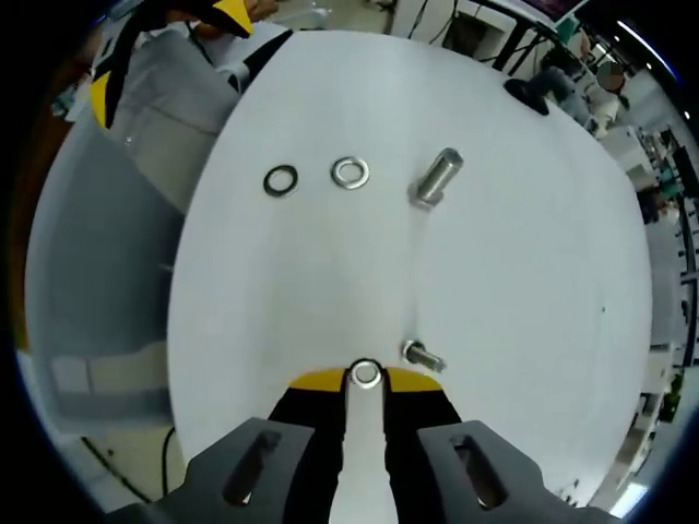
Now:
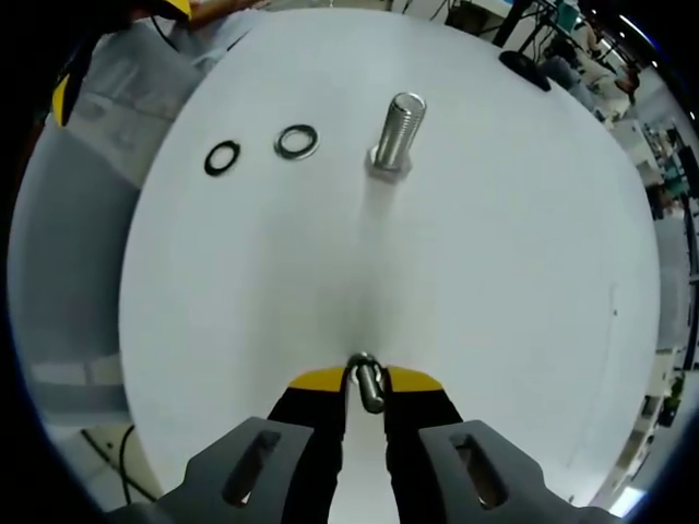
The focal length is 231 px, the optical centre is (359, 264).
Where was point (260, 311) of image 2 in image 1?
[327, 314]
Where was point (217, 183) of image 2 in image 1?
[277, 204]
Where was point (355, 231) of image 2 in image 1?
[402, 250]
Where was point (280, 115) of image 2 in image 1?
[330, 145]
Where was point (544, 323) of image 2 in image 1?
[542, 320]
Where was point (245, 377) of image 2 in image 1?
[311, 371]
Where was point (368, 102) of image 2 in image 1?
[403, 138]
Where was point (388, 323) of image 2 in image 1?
[428, 320]
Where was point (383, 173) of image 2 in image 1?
[423, 204]
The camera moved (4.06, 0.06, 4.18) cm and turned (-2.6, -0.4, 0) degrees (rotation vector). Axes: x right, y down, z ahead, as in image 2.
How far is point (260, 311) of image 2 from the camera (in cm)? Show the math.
Match in image 1: (327, 314)
Lens distortion: too large to triangulate
Estimated depth ≈ 13.8 cm
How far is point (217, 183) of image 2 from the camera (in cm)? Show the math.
Match in image 1: (277, 204)
Lens distortion: too large to triangulate
Estimated depth ≈ 14.8 cm
